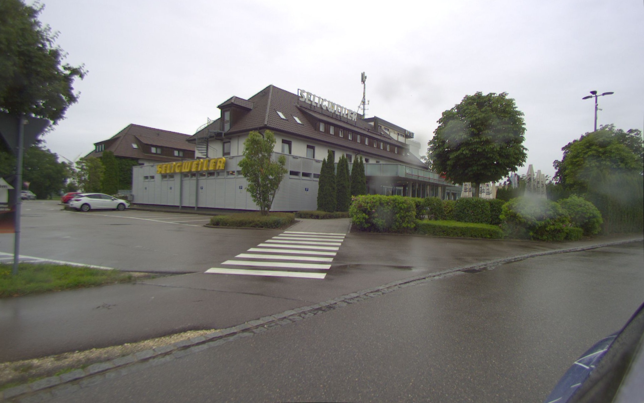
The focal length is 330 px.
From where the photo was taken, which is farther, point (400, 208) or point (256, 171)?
point (256, 171)

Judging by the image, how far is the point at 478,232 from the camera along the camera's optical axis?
1277 cm

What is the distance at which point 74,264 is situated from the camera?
665 cm

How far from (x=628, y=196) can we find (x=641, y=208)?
70.4 inches

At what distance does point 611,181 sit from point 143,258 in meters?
19.7

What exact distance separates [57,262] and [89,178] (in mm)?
28084

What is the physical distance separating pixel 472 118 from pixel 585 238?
295 inches

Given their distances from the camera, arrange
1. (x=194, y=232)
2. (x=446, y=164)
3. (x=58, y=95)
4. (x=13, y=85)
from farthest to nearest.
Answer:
(x=446, y=164), (x=194, y=232), (x=58, y=95), (x=13, y=85)

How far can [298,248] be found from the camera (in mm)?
9154

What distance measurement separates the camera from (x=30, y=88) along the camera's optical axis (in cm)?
547

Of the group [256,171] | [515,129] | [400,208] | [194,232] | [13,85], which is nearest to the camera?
[13,85]

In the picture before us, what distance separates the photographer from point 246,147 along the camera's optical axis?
15536 mm

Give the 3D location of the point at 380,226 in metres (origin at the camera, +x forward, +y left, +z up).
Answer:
(13.18, -2.48, -1.09)

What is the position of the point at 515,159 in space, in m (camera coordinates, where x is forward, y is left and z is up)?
(17.95, -10.64, 1.97)

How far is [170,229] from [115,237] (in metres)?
2.51

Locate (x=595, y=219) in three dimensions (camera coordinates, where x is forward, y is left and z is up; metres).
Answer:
(14.57, -12.15, -0.93)

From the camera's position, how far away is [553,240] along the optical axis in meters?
12.5

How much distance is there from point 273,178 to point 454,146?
1051 centimetres

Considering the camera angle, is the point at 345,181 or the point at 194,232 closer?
the point at 194,232

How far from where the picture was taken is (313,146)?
31210 mm

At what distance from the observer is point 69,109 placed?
6.92 m

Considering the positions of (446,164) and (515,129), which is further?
(446,164)

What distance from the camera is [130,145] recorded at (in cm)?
4894
